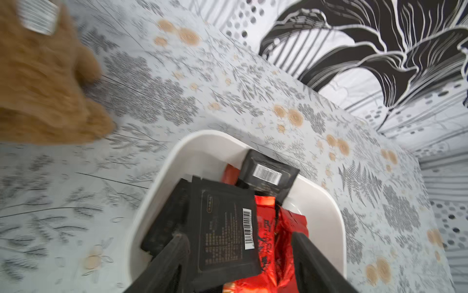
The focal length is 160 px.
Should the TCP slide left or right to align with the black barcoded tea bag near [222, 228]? left
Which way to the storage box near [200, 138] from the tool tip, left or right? left
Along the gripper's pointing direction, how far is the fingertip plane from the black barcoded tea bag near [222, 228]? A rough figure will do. 4 cm
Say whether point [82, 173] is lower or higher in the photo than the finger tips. higher
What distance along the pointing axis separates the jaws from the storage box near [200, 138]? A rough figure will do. 11 cm
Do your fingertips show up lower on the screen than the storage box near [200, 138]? yes
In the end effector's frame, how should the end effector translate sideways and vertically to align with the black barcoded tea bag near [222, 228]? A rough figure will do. 1 cm left and 5 cm down
